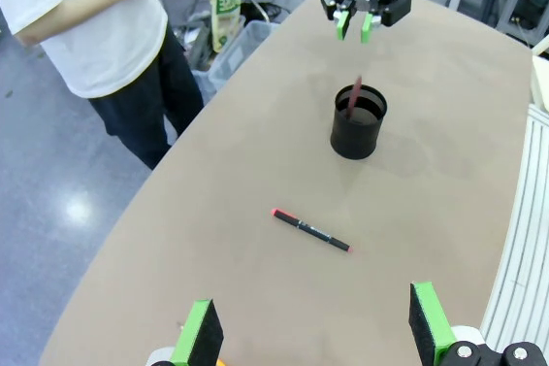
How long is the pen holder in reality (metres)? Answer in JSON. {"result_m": 0.128}
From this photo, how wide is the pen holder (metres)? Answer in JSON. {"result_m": 0.075}
